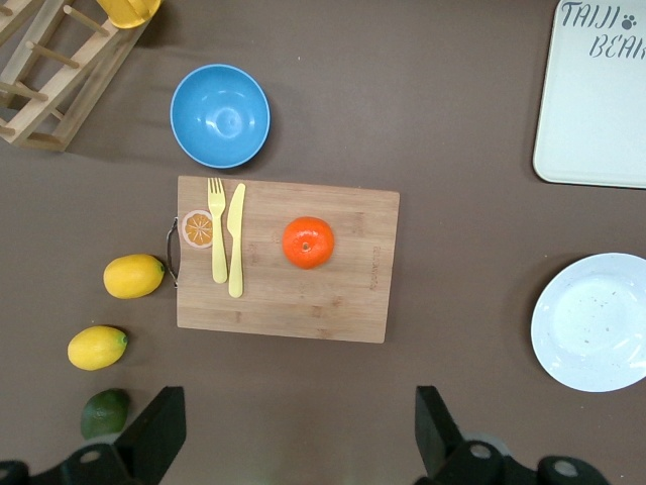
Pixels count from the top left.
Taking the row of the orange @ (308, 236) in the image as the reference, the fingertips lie below it.
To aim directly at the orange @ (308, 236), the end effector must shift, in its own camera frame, up.
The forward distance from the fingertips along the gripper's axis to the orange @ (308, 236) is 0.38 meters.
